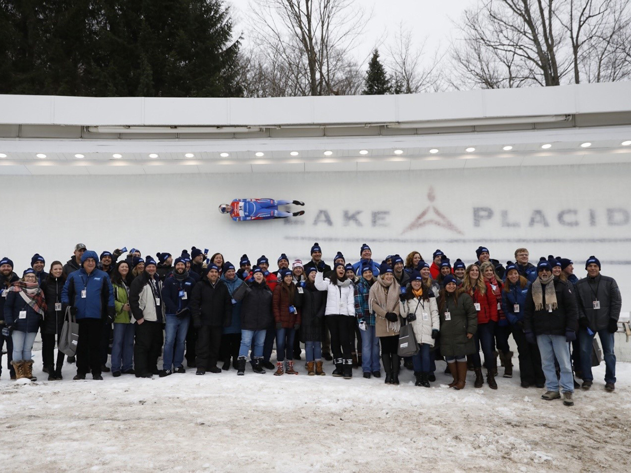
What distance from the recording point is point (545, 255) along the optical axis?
431 inches

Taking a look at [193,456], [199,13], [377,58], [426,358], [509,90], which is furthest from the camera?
[377,58]

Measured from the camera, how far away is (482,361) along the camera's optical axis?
7.54 meters

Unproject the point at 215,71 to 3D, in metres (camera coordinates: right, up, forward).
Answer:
(-3.96, 6.51, 21.35)

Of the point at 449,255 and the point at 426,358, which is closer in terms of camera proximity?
the point at 426,358

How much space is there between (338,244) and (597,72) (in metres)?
17.8

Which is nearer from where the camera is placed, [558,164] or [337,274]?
[337,274]

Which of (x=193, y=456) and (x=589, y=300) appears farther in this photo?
(x=589, y=300)

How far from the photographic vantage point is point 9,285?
6.19 metres

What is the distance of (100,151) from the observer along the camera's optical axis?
1055 cm

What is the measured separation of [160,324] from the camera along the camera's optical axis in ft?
21.0

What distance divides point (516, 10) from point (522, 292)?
19.9m

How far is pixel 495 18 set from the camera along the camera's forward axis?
76.6ft

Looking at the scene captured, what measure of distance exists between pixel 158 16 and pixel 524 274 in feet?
64.8

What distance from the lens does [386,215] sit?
37.5 ft

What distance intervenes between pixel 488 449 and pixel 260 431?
167cm

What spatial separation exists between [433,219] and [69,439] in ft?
28.9

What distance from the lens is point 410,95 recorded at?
1044cm

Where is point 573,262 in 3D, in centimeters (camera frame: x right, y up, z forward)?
(507, -51, 1081)

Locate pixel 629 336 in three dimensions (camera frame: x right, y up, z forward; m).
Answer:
(4.40, -1.40, 7.72)

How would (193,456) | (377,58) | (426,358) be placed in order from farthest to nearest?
(377,58)
(426,358)
(193,456)

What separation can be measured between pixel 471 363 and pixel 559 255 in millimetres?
5478

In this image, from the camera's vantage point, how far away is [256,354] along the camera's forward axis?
6.62m
